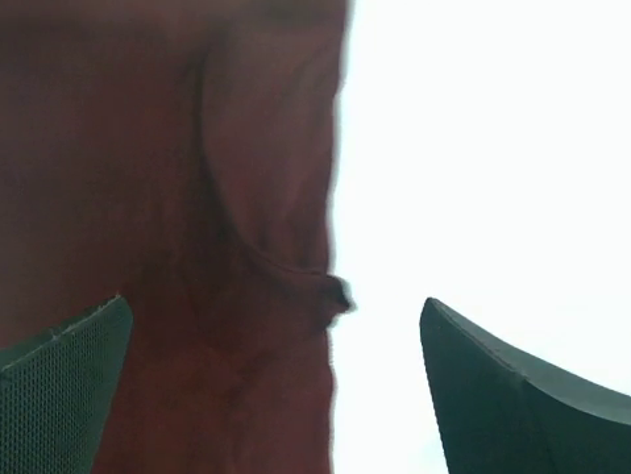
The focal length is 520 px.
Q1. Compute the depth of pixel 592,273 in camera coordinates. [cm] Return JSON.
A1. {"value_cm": 52.9}

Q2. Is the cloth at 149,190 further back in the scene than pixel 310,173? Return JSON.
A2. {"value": false}

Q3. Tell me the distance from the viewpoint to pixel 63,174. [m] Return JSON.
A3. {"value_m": 0.232}

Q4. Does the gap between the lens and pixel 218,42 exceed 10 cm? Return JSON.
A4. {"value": true}

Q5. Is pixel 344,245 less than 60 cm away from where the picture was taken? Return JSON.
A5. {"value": true}

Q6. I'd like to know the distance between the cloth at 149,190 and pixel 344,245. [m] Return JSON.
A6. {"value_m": 0.135}

